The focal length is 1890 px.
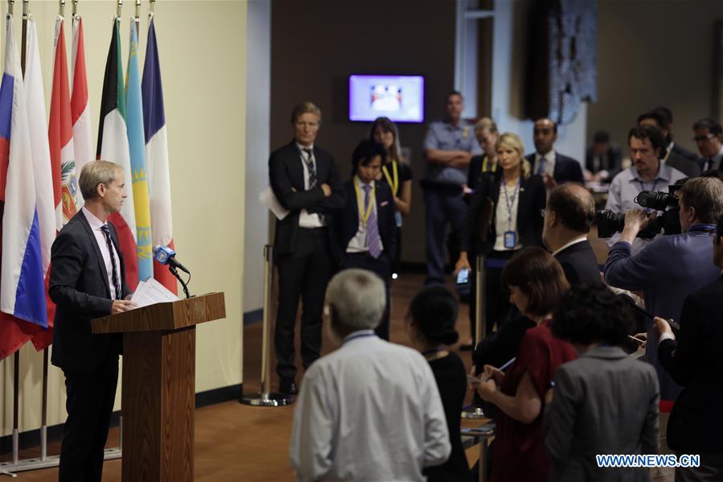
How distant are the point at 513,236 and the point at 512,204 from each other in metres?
0.20

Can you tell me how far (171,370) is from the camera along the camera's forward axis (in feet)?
24.1

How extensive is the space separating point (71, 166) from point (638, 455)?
14.9 feet

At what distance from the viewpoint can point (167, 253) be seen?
7.59 metres

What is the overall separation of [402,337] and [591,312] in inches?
398

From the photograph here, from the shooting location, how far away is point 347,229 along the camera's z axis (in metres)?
12.0

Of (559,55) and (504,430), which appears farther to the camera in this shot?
(559,55)

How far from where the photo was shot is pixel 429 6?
21120 millimetres

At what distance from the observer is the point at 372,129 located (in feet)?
45.6

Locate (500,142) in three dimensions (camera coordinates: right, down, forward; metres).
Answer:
(0.86, -0.61, 11.63)

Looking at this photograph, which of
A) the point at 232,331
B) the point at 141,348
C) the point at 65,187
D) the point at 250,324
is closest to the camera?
the point at 141,348

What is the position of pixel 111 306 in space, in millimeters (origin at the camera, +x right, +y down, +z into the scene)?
(-954, 249, 7199)

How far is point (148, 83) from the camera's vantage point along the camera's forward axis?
9.75 meters

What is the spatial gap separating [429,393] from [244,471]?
4.27 metres

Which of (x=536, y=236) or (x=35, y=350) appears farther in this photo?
(x=536, y=236)

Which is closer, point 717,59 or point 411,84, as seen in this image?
point 411,84

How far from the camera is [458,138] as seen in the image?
60.1 feet

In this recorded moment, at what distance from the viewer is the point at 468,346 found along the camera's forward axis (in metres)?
14.2

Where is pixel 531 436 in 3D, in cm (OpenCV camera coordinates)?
(50, 57, 555)

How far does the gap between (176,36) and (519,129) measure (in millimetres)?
13087

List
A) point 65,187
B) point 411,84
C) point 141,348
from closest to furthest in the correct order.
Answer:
point 141,348, point 65,187, point 411,84

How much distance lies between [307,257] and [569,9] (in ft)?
41.1

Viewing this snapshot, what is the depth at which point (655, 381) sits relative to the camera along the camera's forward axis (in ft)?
17.0
